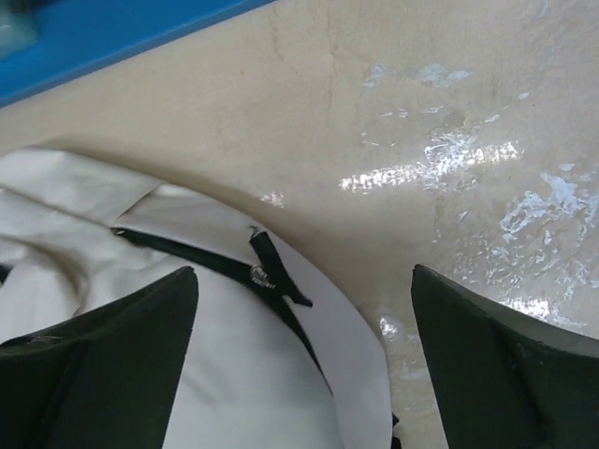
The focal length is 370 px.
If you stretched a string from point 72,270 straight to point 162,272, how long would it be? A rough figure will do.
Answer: 5 cm
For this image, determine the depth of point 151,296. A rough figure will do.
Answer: 11 cm
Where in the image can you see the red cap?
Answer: Not in this picture
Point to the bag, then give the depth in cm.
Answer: 235,383, 17 cm
